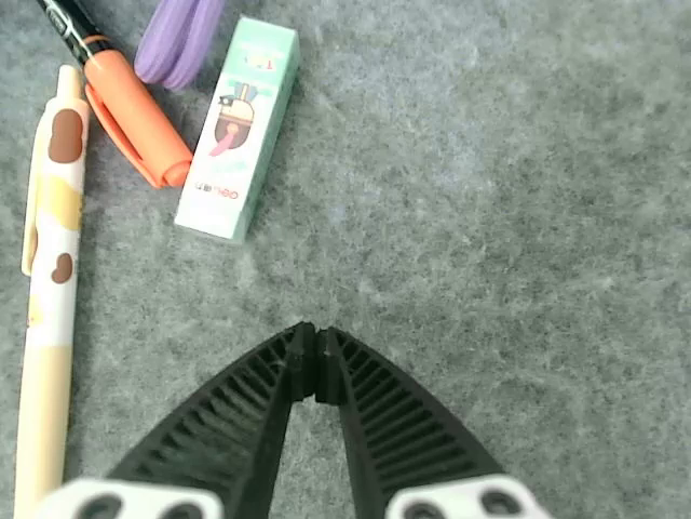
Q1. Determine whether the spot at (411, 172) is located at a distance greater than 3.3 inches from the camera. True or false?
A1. True

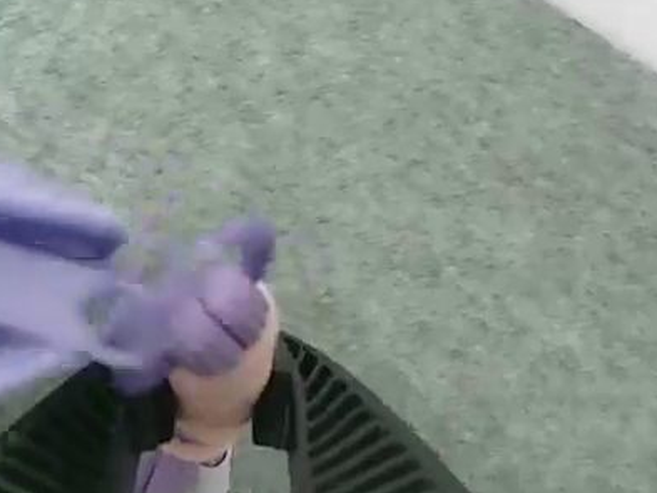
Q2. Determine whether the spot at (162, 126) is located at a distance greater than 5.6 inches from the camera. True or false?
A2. True

